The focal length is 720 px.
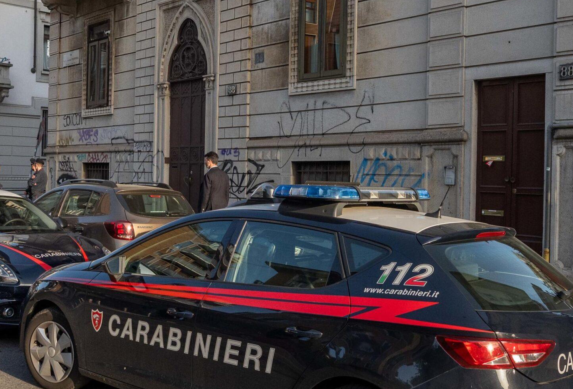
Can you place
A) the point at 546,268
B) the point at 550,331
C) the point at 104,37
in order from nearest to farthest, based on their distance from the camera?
1. the point at 550,331
2. the point at 546,268
3. the point at 104,37

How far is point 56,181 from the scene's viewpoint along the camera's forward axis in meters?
19.7

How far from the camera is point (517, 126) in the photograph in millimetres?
10558

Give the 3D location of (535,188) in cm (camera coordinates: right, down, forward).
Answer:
(337, -8, 1036)

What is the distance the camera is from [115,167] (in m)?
17.8

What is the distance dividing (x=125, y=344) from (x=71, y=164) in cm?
1552

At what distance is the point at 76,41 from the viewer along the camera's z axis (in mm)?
19320

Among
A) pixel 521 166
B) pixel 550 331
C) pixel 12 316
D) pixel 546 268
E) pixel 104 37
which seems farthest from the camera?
pixel 104 37

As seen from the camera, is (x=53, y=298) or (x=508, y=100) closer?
(x=53, y=298)

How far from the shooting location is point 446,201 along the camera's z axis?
11066 mm

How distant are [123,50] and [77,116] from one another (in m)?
2.63

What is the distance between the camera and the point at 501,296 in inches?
145

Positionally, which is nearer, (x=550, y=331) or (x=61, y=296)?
(x=550, y=331)

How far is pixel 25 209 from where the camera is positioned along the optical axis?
8.29 m

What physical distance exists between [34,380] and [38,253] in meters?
1.78

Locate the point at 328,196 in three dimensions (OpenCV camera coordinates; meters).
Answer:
(0.23, 0.01, 4.08)

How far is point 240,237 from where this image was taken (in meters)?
4.34

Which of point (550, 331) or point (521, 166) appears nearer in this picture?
point (550, 331)

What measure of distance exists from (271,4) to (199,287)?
10.6m

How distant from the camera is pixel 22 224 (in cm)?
786

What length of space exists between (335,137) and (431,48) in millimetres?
2267

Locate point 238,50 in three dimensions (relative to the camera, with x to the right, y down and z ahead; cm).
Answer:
(-97, -292, 1465)

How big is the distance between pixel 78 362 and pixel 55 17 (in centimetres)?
1722
